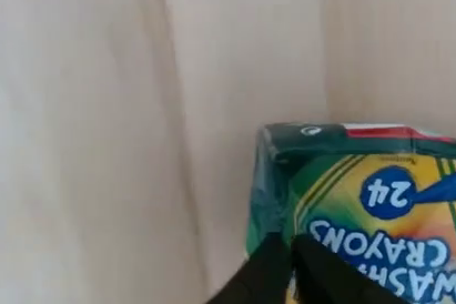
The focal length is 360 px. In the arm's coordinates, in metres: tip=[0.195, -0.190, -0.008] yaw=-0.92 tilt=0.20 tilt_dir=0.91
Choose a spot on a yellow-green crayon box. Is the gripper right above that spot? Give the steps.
Yellow-green crayon box: pixel (406, 198)
Going straight down, the gripper lands at: (290, 242)
Error right in the picture ≈ 0.030 m
Error up in the picture ≈ 0.018 m
Picture right, in the arm's axes = (cos(yaw), sin(yaw)) = (cos(-0.92), sin(-0.92)) = (0.606, -0.796)
Picture up, in the arm's axes = (-sin(yaw), cos(yaw)) = (0.796, 0.606)
Move = error right * picture right + error up * picture up = 0.030 * (0.606, -0.796) + 0.018 * (0.796, 0.606) = (0.033, -0.013) m
Goal = tip + move = (0.195, -0.190) + (0.033, -0.013) = (0.228, -0.203) m
Length of the move = sqrt(0.033^2 + (-0.013)^2) = 0.035 m
Lined up (within 0.02 m)? 0.035 >= 0.02, so no
